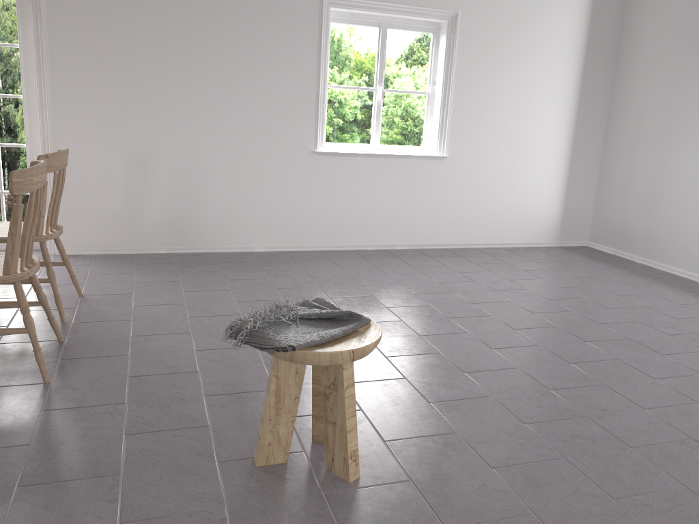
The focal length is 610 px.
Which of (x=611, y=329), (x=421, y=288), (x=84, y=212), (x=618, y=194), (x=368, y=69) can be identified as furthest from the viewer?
(x=618, y=194)

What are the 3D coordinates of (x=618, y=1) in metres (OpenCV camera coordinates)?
(2.50, -2.43, 5.64)

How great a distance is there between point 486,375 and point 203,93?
316 centimetres

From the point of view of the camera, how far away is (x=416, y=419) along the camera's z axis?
2.42m

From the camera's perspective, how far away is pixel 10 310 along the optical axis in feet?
11.2

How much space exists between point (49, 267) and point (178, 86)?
1981mm

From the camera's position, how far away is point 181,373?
2.72m

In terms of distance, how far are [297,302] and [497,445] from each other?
0.92 metres

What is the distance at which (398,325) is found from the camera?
11.5 feet

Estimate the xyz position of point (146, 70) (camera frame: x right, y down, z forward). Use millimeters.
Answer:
(-1523, -1436, 4541)

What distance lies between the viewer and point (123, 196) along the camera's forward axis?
4707 millimetres

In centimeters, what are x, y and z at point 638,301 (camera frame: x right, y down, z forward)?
(205, 28, 430)

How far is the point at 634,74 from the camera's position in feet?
18.3

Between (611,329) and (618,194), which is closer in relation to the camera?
(611,329)

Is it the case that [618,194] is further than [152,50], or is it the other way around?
[618,194]

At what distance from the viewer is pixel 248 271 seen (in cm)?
448

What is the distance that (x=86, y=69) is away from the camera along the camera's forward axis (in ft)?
14.5

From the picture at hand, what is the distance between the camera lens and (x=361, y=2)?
4918 millimetres

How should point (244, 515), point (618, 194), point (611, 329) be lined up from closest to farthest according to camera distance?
point (244, 515) < point (611, 329) < point (618, 194)

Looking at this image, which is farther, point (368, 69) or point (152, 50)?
point (368, 69)

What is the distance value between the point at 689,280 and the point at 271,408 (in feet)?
14.1

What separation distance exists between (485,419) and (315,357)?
98 cm

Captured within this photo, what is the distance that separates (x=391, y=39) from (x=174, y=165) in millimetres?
2167
